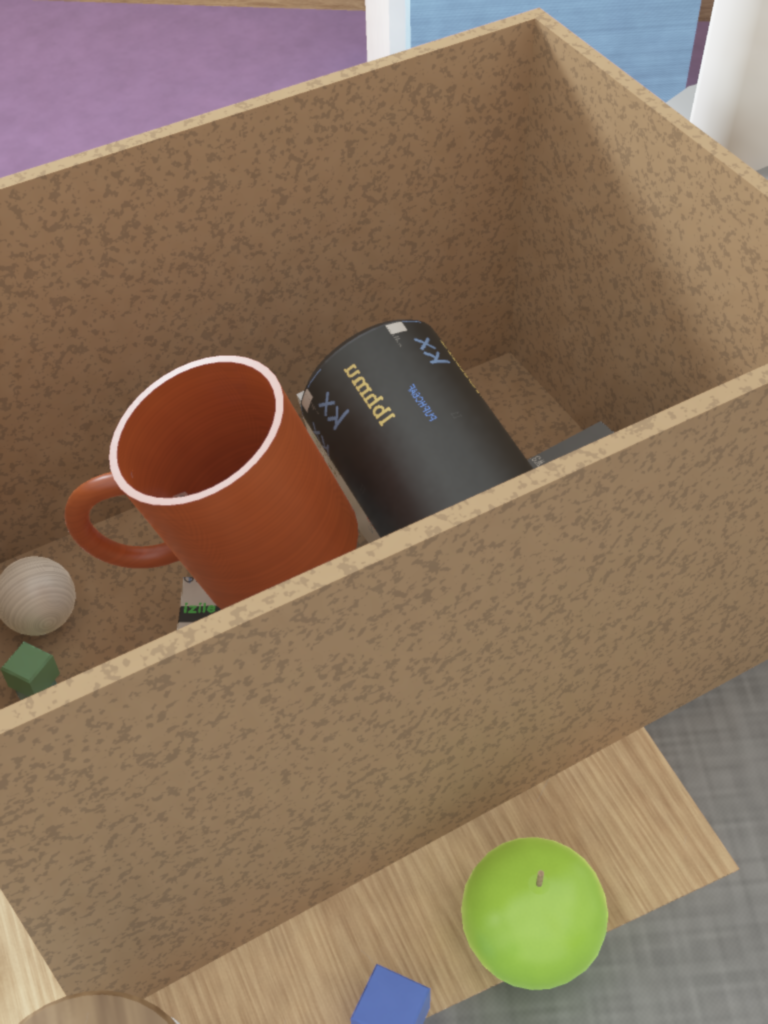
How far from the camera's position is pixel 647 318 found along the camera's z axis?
619 mm

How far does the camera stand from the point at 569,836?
56.4 centimetres

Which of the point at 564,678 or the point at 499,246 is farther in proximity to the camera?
the point at 499,246

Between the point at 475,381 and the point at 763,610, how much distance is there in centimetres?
24.7

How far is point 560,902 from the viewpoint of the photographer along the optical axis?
488 mm

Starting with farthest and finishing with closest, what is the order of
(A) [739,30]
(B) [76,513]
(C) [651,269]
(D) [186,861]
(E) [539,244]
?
(E) [539,244] → (C) [651,269] → (A) [739,30] → (B) [76,513] → (D) [186,861]

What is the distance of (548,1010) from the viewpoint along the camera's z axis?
51.5 centimetres

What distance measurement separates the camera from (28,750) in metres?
0.364

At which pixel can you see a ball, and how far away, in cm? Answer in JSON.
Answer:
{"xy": [35, 596], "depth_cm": 61.0}

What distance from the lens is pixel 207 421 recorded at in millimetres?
530

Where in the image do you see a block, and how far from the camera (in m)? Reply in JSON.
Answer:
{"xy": [30, 670], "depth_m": 0.599}

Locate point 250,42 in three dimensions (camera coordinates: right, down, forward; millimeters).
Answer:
(-289, -1018, 2699)

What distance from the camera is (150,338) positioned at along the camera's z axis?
0.616 metres

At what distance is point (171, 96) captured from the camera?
2.566m

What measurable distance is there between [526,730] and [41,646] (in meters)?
0.257

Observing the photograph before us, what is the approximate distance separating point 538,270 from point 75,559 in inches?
11.82

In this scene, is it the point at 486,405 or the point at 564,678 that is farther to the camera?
the point at 486,405

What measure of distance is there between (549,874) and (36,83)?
2.488m

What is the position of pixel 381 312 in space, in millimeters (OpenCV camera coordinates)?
(-1, -110, 687)
